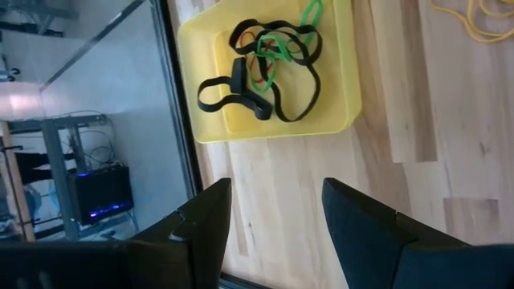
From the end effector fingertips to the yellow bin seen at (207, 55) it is sixteen inches.
